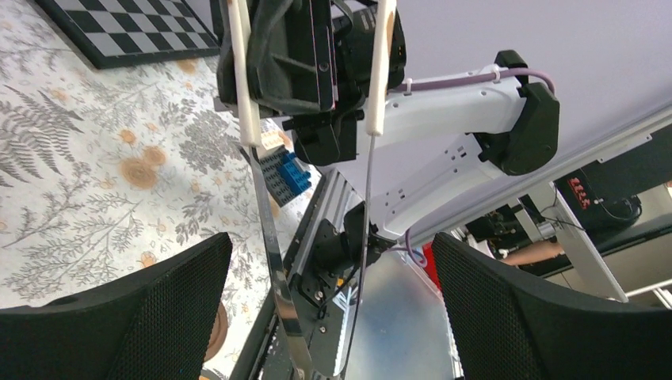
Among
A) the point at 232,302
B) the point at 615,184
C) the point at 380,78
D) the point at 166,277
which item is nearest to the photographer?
the point at 166,277

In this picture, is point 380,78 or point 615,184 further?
point 615,184

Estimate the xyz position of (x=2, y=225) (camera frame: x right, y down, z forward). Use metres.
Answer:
(-0.291, 0.028, 0.293)

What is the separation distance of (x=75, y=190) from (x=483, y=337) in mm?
411

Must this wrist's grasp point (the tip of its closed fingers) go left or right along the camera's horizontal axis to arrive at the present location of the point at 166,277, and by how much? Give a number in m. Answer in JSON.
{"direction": "left", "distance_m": 0.045}

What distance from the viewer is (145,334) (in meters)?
0.082

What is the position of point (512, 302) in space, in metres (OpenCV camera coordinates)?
(0.042, 0.026, 0.082)

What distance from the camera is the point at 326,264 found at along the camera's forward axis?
595mm

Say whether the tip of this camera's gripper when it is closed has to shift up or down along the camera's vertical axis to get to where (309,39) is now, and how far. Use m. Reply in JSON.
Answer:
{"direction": "up", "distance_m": 0.108}

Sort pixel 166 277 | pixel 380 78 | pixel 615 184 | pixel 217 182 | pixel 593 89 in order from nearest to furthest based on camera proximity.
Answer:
pixel 166 277 < pixel 380 78 < pixel 217 182 < pixel 593 89 < pixel 615 184

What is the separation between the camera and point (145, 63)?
0.531 meters

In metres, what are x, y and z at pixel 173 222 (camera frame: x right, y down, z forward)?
(-0.207, 0.037, 0.427)

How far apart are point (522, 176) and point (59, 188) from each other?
2.834 feet

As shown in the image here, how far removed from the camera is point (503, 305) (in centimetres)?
8.6

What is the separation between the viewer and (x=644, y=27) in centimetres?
62.4

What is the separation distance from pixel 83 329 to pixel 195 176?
1.525ft

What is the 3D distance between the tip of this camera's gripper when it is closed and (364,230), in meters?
0.383

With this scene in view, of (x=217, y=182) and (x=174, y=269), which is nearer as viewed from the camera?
(x=174, y=269)

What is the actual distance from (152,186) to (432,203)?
37.3 centimetres

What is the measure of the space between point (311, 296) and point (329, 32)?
42.7 centimetres

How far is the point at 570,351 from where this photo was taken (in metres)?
0.062

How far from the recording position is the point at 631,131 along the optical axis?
705mm

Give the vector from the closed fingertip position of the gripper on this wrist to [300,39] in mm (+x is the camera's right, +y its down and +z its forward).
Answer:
(-19, -108, 48)

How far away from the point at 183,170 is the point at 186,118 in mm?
111

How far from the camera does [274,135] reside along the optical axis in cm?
63.2

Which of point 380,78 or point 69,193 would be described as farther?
point 69,193

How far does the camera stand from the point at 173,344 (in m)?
0.096
